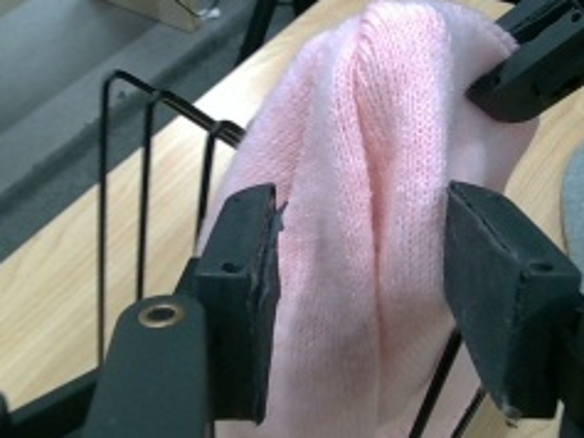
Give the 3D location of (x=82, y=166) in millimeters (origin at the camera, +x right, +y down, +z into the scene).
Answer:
(-508, -130, 1302)

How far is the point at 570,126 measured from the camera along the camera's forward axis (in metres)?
0.386

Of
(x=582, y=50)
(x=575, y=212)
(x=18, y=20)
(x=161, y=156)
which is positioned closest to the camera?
(x=582, y=50)

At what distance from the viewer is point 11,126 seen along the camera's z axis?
1.438 metres

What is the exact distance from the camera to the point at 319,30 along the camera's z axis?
0.507 m

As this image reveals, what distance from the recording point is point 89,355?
33.0 cm

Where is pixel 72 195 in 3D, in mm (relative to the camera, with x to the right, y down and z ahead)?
(-508, -55, 1245)

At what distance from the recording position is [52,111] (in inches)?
57.15

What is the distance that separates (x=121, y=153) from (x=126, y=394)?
132.6 centimetres

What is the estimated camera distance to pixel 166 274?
35.7 cm

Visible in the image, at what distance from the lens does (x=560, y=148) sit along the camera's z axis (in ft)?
1.226

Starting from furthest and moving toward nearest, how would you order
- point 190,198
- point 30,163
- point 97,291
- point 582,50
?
point 30,163
point 190,198
point 97,291
point 582,50

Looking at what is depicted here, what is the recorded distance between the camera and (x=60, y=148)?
1.351 metres

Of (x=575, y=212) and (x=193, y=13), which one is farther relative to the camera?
(x=193, y=13)

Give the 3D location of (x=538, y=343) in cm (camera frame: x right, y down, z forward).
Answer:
(3.3, 1.7, 7.1)

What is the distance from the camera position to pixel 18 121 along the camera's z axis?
1448 millimetres

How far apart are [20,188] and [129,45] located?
58.0 centimetres

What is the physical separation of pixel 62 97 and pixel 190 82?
1.207 ft

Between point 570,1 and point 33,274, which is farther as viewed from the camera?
point 33,274

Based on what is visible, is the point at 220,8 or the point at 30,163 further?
the point at 220,8

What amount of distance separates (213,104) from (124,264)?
0.543ft

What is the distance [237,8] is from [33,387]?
1539 millimetres

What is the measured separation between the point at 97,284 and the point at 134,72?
1283 mm
